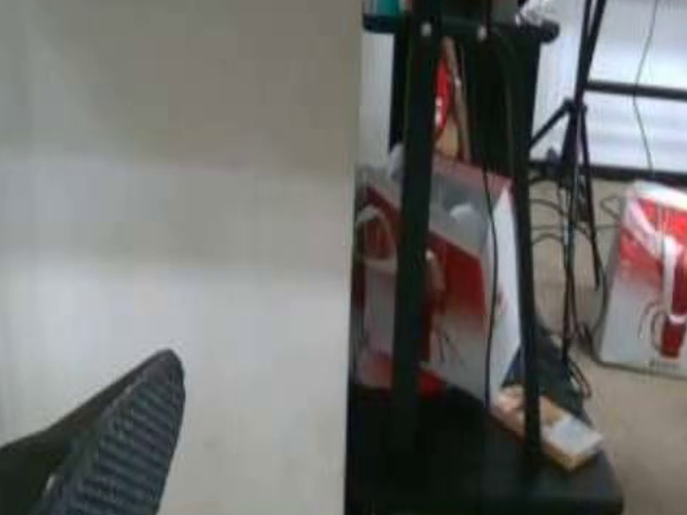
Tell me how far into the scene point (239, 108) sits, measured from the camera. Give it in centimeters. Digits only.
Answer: 81.6
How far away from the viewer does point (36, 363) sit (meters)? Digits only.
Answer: 0.899
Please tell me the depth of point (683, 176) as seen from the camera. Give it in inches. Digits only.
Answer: 112.7
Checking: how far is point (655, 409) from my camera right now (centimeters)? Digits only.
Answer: 136.9
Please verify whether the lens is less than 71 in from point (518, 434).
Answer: yes
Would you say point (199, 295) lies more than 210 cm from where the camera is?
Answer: no
